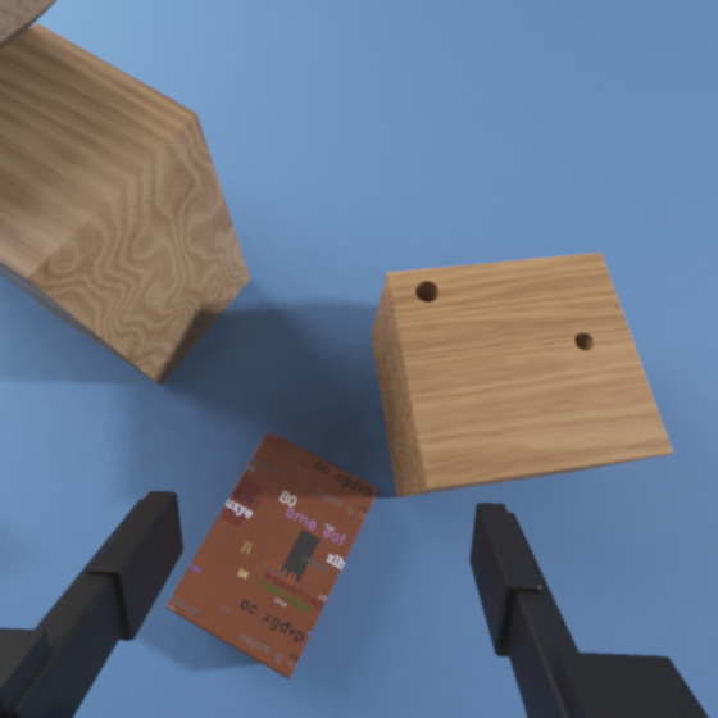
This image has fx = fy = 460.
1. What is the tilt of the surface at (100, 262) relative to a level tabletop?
Approximately 90 deg
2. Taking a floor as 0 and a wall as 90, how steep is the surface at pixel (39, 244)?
Approximately 0 deg
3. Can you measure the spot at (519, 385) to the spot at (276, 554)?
Approximately 113 mm
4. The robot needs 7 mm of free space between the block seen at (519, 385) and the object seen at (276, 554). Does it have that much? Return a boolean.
True
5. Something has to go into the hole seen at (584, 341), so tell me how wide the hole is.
Approximately 7 mm
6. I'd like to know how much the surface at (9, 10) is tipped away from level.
Approximately 54 deg
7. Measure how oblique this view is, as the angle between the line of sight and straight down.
Approximately 20 deg
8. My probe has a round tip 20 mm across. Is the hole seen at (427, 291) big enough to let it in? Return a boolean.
False
